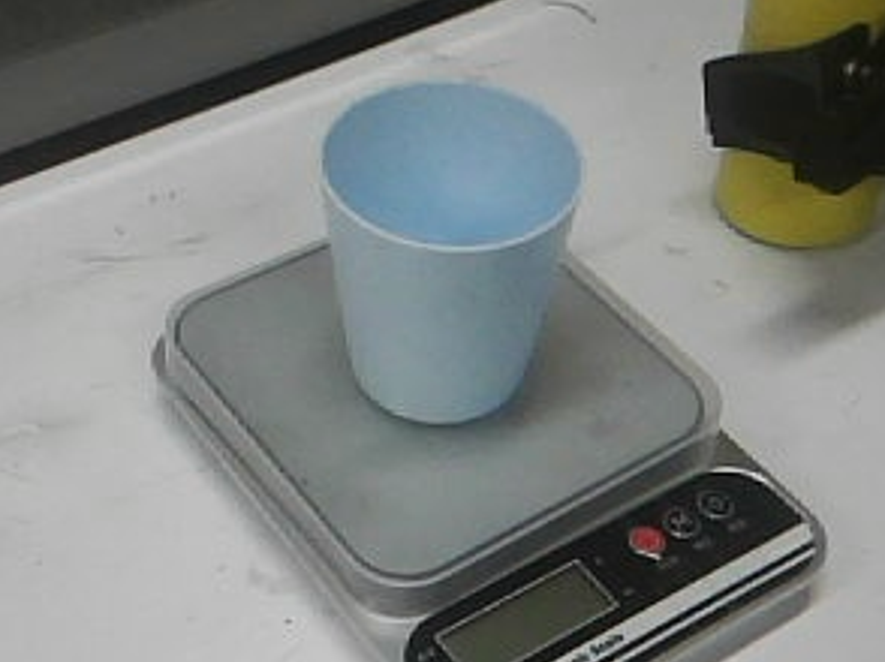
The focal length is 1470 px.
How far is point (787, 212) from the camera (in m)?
0.57
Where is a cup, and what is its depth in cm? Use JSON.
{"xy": [450, 182], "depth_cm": 45.5}
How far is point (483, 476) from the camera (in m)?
0.46
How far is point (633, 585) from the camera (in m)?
0.45
